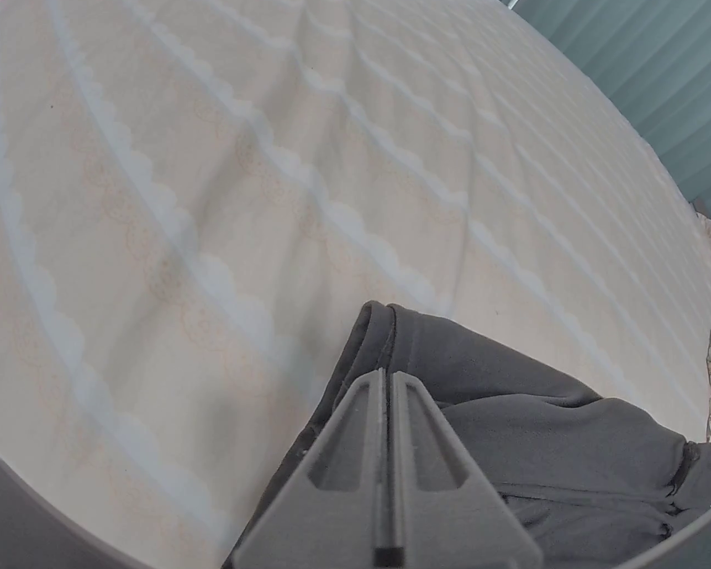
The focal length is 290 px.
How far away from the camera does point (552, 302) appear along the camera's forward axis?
20.5cm

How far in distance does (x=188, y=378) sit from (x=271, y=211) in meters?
0.093

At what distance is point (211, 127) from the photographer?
155mm

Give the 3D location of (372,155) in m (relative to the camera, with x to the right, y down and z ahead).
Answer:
(0.011, -0.090, 0.188)

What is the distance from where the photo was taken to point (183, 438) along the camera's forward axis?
0.110m

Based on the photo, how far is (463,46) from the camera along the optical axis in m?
0.316

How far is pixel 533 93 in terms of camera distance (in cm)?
34.7

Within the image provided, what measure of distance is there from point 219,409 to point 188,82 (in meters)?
0.208

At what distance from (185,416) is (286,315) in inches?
2.56

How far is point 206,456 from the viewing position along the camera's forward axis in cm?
11.1

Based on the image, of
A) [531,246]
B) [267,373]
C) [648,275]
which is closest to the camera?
[267,373]

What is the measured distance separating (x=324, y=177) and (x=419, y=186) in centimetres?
6.9

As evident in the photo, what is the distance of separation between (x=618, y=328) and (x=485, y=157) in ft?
0.749

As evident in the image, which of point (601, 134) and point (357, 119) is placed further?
point (601, 134)

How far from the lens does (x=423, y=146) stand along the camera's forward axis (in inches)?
8.21

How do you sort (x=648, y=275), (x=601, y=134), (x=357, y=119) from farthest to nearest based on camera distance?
(x=601, y=134) > (x=648, y=275) > (x=357, y=119)

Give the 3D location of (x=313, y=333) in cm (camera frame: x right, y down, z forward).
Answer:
(-2.1, 2.4, 14.2)

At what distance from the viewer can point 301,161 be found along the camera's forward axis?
16.8 cm

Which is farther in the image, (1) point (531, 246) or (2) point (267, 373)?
(1) point (531, 246)

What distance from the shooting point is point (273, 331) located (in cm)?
13.6

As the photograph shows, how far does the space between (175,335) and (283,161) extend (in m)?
0.114

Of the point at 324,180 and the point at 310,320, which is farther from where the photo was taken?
the point at 324,180

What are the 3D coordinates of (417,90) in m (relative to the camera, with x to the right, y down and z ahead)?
(0.058, -0.186, 0.234)
